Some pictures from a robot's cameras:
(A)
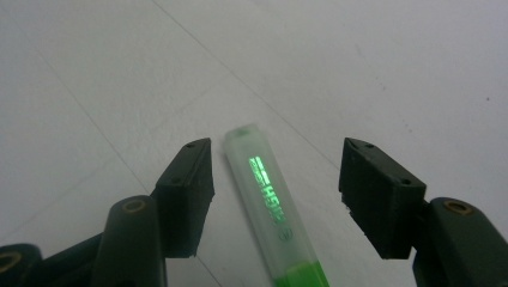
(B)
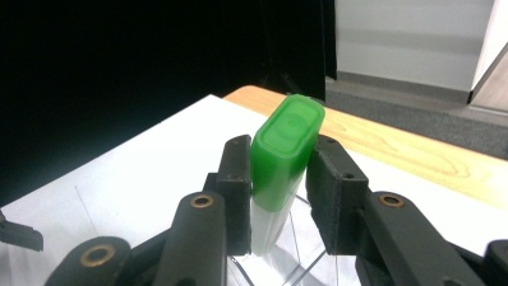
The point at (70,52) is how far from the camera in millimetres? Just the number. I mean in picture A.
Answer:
189
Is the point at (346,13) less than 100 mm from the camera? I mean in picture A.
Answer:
nope
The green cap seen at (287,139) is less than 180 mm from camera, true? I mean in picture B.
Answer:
yep
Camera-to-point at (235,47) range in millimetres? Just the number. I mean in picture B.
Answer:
1246
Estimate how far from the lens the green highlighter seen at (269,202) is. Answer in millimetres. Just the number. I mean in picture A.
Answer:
141
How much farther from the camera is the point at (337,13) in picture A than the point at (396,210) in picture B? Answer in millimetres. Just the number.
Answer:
147
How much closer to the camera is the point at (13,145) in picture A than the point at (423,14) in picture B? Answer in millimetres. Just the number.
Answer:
1206
